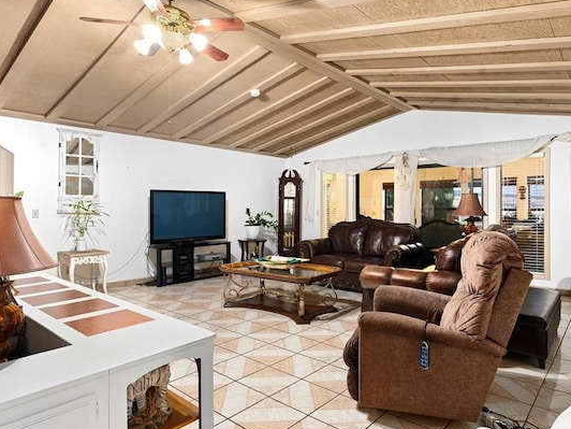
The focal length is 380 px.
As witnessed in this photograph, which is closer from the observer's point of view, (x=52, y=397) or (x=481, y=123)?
(x=52, y=397)

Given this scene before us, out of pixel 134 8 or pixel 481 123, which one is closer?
pixel 134 8

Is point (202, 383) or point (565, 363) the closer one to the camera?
point (202, 383)

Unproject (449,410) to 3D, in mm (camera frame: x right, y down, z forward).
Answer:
(878, 1046, 1967)

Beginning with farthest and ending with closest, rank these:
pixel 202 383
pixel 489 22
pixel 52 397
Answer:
pixel 489 22 > pixel 202 383 > pixel 52 397

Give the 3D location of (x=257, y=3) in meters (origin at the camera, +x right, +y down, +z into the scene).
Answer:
(-0.22, -1.66, 2.99)

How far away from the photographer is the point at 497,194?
5.64 meters

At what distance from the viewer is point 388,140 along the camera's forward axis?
666 centimetres

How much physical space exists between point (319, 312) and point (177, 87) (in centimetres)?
319

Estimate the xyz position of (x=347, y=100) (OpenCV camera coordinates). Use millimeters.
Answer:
(937, -1715, 5638)

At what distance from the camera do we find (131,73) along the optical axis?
14.0 ft

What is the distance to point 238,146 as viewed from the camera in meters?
7.27

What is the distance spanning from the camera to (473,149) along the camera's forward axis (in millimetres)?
5598

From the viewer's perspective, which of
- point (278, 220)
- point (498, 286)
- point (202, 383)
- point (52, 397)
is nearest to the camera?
point (52, 397)

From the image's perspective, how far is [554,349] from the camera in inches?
123

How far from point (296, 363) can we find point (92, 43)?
341 cm

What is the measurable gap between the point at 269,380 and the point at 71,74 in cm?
374

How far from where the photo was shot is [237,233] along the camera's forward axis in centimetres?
746

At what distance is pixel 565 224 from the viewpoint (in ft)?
16.6

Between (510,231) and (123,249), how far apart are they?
547 cm

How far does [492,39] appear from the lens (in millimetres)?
3033

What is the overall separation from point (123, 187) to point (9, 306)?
504cm

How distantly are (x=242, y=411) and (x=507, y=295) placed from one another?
5.40 feet
